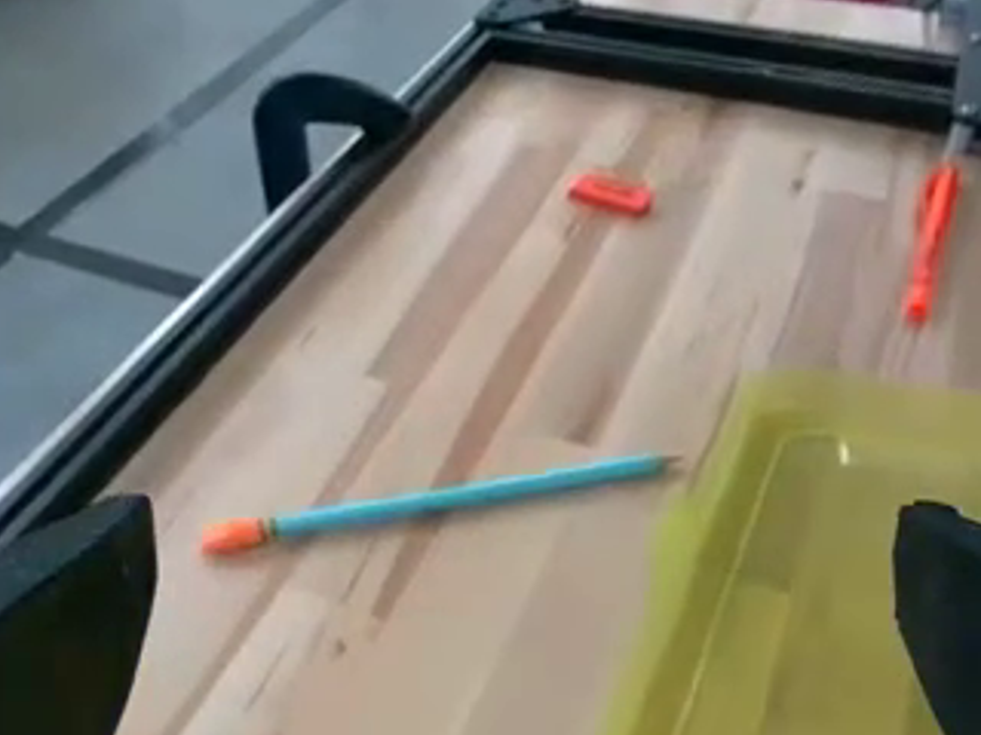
**In order to align with the thin greenish pencil at pixel (433, 500), should the arm translate left or right?**
left

**if the hand moves 20 centimeters straight ahead, does it still fall short of the thin greenish pencil at pixel (433, 500)**
Yes.

